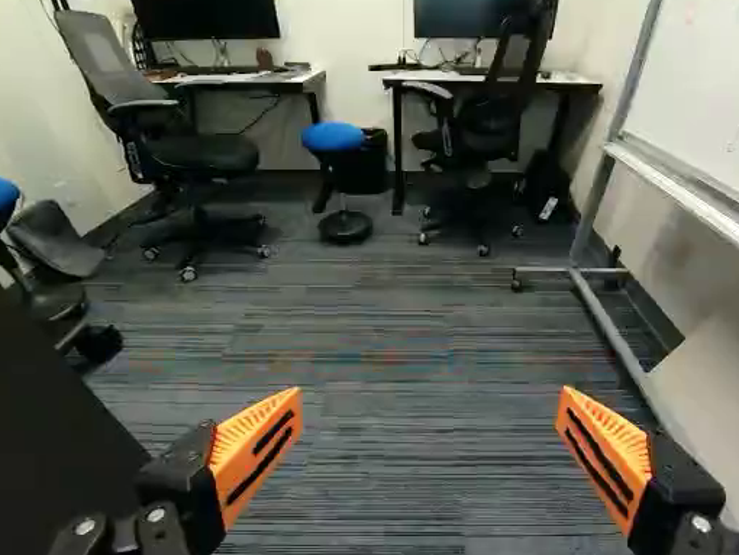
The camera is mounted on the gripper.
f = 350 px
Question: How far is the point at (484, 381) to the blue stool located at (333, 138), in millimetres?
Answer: My estimate is 1362 millimetres.

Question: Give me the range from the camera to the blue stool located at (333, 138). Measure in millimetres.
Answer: The blue stool located at (333, 138) sits about 1821 millimetres away.

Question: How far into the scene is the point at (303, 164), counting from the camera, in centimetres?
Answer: It's roughly 296.7 centimetres from the lens.

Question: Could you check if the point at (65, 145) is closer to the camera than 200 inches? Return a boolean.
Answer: true

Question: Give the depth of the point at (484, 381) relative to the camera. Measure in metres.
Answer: Close to 1.201 metres.

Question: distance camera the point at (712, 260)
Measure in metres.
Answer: I'd say 1.037 metres.

